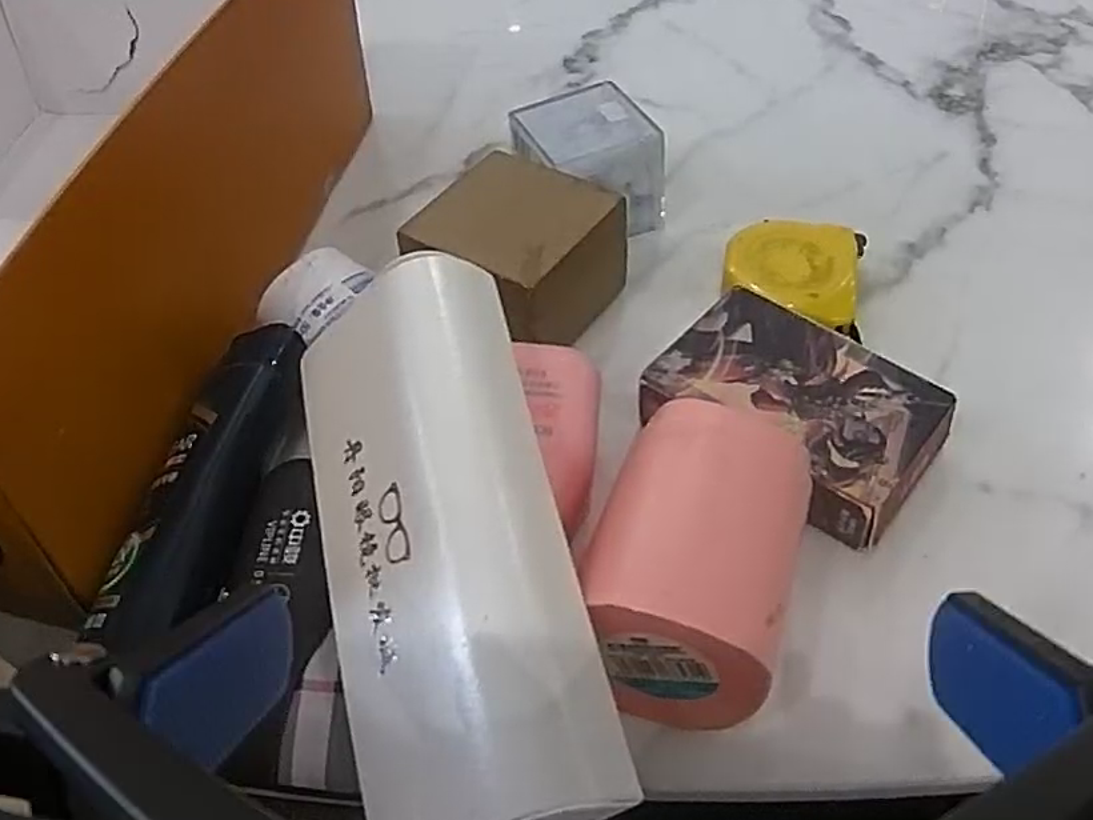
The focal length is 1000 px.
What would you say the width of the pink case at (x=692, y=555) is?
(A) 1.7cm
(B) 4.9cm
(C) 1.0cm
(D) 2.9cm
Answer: B
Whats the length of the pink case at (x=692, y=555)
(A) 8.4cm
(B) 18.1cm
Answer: A
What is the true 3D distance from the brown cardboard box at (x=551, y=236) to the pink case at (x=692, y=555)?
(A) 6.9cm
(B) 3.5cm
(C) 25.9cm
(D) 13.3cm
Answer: D
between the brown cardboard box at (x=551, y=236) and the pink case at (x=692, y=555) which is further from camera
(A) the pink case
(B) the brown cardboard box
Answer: B
